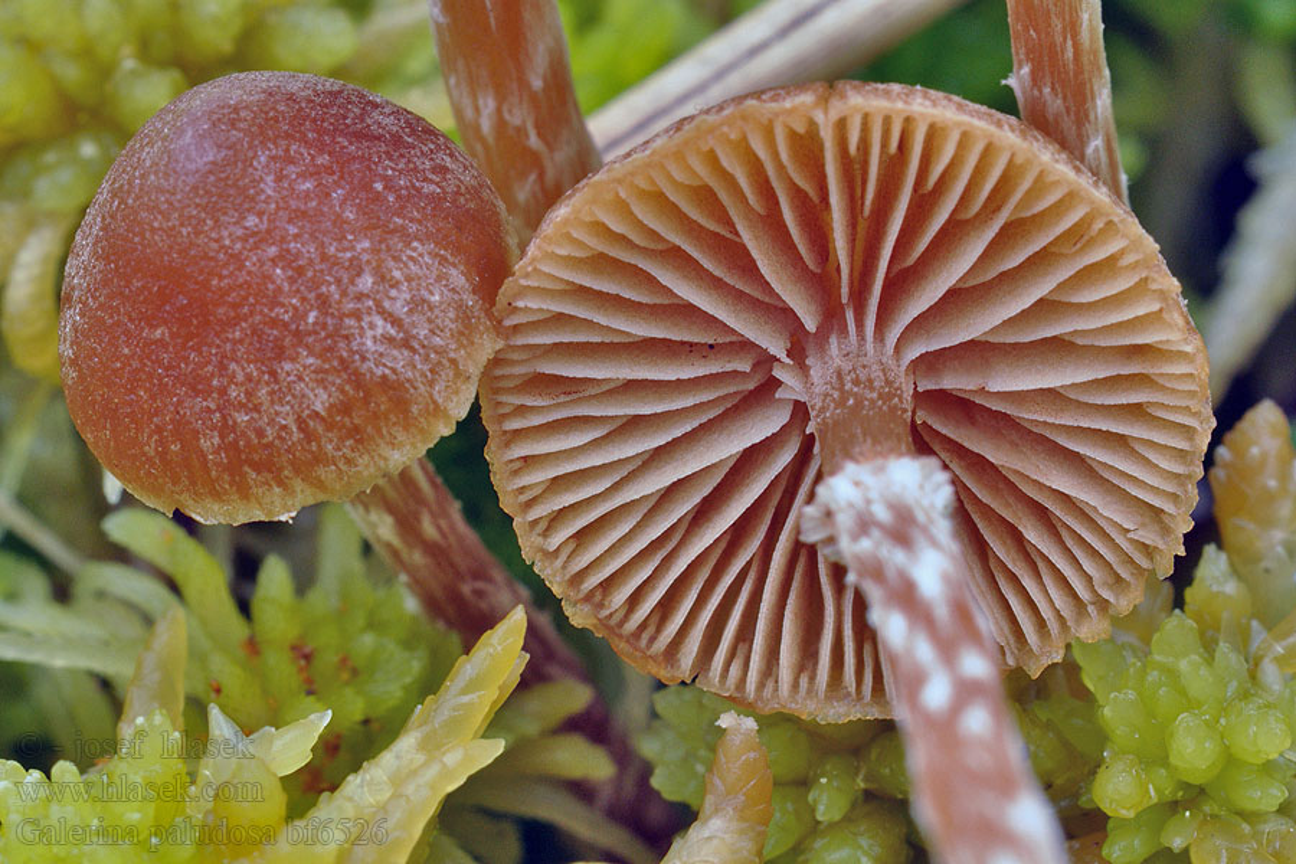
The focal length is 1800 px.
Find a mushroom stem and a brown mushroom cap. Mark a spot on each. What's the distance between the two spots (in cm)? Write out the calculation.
Mushroom stem: pixel (483, 605), depth ≈ 5.5 cm
Brown mushroom cap: pixel (765, 354), depth ≈ 4.9 cm
Gap in the image plane ≈ 1.1 cm
Depth gap = 5.5 - 4.9 = 0.6 cm
Distance = √(gap in the image plane² + depth gap²) = √(1.1² + 0.6²) = 1.3 cm
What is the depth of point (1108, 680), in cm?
4.9
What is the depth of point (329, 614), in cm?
5.6
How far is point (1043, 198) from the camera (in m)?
0.043
